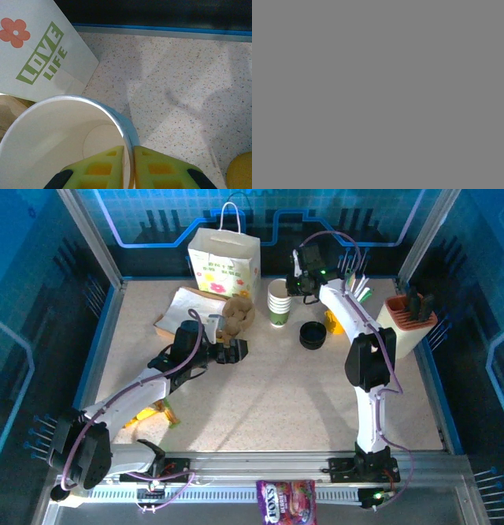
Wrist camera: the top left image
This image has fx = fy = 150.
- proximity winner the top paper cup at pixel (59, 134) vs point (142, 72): the top paper cup at pixel (59, 134)
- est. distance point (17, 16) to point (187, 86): 9.9 in
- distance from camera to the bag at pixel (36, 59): 6.7 in
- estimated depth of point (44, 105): 4.0 in
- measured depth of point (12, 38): 5.5 in
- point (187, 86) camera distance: 10.6 in
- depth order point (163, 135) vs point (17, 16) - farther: point (163, 135)
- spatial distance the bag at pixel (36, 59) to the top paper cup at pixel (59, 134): 3.6 in
